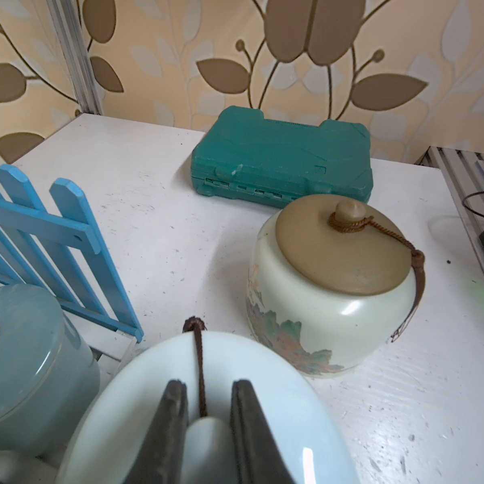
Prompt: I'd like to know the width of the gold lid at (359, 263). Give it in centimeters. Answer in a sentence.
Response: The true width of the gold lid at (359, 263) is 6.3 cm.

Prompt: Distance from the pale-blue jar at (18, 397) to the gold lid at (359, 263), in centimeters? Answer in a sentence.
Response: Measured point to point, the gold lid at (359, 263) and the pale-blue jar at (18, 397) are 21.6 cm apart.

Prompt: Which is at less depth: the pale-blue jar at (18, 397) or the gold lid at (359, 263)? Answer in a sentence.
Response: Between the gold lid at (359, 263) and the pale-blue jar at (18, 397), the nearer to the camera turns out to be the pale-blue jar.

